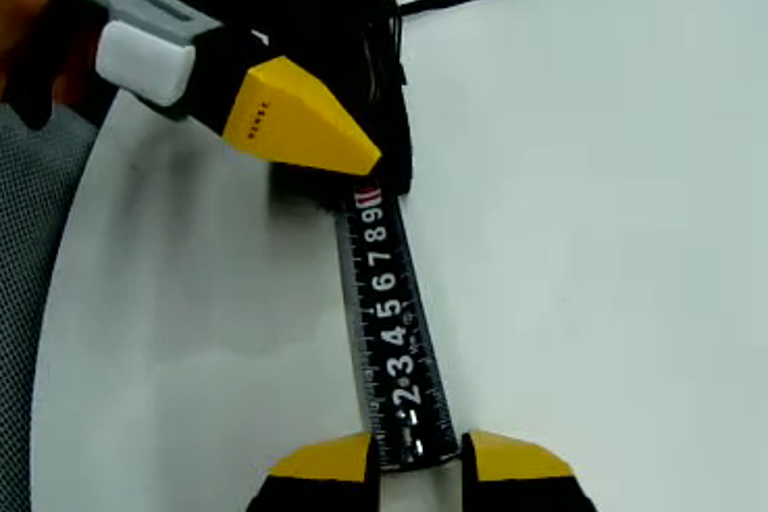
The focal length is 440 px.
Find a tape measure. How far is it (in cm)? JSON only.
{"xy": [411, 425], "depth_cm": 11.0}
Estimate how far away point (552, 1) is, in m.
0.273
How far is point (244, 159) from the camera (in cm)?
20.9
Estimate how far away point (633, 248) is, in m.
0.161
